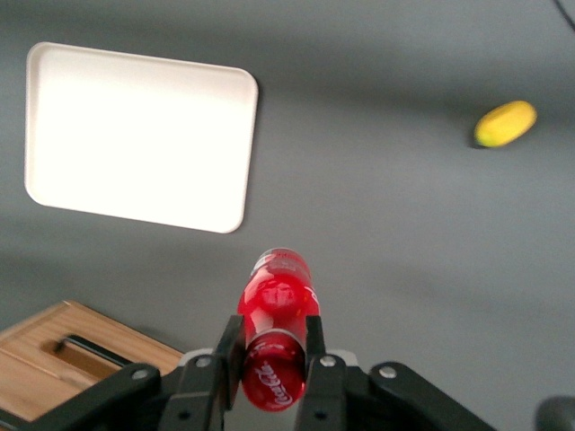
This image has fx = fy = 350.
Taking depth into account, the bottle at pixel (274, 310) and the point at (90, 267) are 56.3cm apart.
Taking depth into account, the point at (32, 29) and the point at (269, 241) are 51.8cm apart.
Taking depth into account, the point at (130, 316) and the point at (271, 14) are 56.7cm apart.
Taking depth into account, the point at (340, 222) and the point at (221, 395) are 48.1cm apart.
The estimated depth of the bottle at pixel (274, 310) from the camera is 17.5cm.
The point at (340, 222) lies at roughly 57.8cm from the camera.
